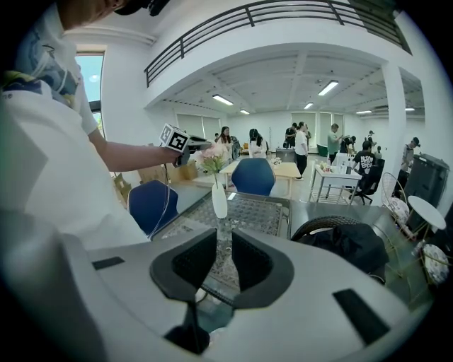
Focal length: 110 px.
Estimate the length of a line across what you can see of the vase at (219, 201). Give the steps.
Actual size ≈ 22.2 cm
Endpoints: (216, 179), (222, 219)
Apparent size = √((222 − 216)² + (219 − 179)²) = 40 px
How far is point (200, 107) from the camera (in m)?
4.389
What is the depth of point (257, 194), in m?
1.105
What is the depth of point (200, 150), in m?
0.430
